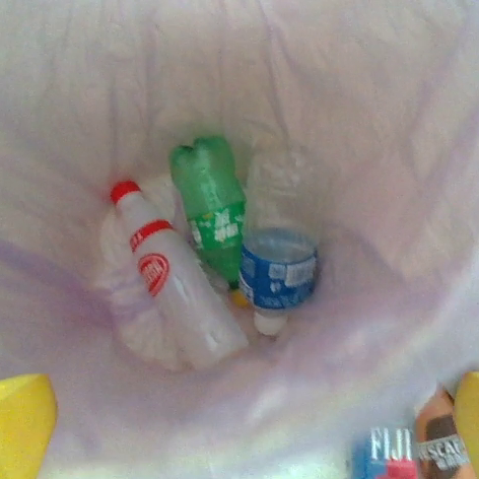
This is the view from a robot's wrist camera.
### To touch the label @ [385, 456] and then the green bottle @ [208, 199], should the gripper travel to the left or right? Answer in JSON.
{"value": "left"}

### Answer false or true: the label @ [385, 456] is to the right of the green bottle @ [208, 199]. Answer in JSON.
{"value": "true"}

